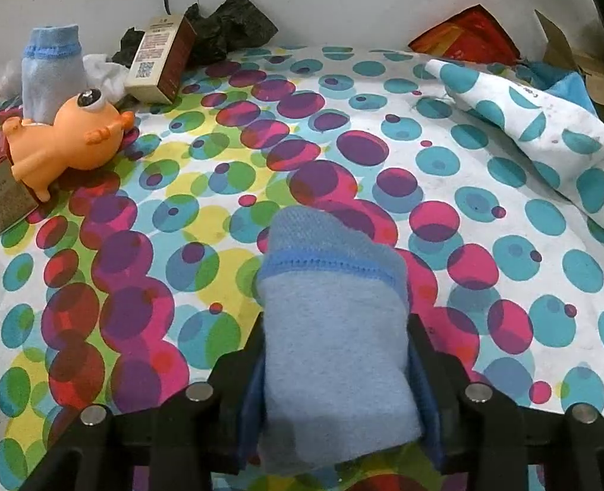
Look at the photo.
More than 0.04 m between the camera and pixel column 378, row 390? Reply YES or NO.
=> YES
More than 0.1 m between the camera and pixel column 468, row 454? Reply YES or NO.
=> NO
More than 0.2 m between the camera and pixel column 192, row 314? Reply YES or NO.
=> NO
